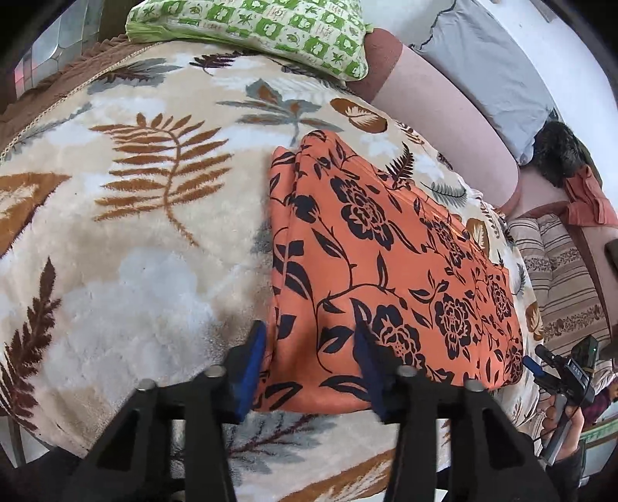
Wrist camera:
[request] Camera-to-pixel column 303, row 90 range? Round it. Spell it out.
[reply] Thirty-two centimetres
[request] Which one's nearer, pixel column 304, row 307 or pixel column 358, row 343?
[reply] Pixel column 358, row 343
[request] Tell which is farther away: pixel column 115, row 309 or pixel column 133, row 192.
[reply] Pixel column 133, row 192
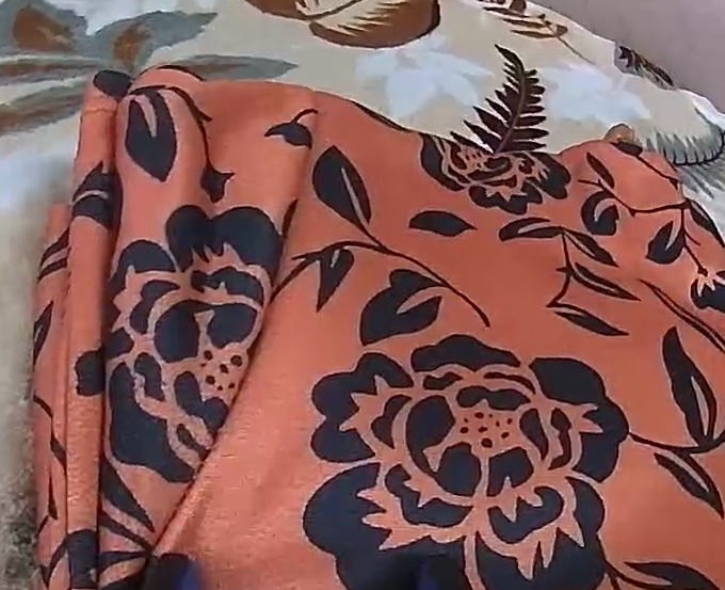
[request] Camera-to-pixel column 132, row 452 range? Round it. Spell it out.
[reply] Eleven centimetres
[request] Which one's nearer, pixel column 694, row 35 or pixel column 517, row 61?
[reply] Pixel column 517, row 61
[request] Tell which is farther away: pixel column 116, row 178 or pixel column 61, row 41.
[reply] Pixel column 61, row 41
